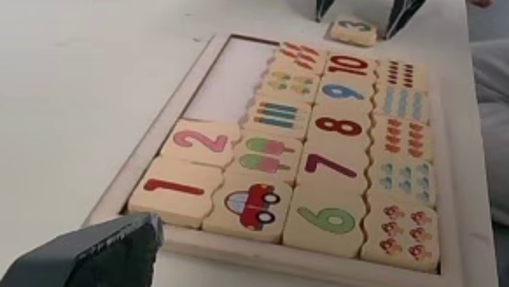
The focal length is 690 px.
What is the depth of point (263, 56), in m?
0.380
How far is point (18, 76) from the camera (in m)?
0.312
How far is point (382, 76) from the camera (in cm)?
37.5
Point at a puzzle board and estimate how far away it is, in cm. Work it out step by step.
Location: (296, 156)
Opposite edges: (150, 128), (452, 187)
Span in the image = sqrt((452 - 150)^2 + (187 - 128)^2) = 308 px
Actual span: about 13.0 cm
Depth = focal length * actual span / span in the image = 690 * 13.0 / 308 = 29.1 cm
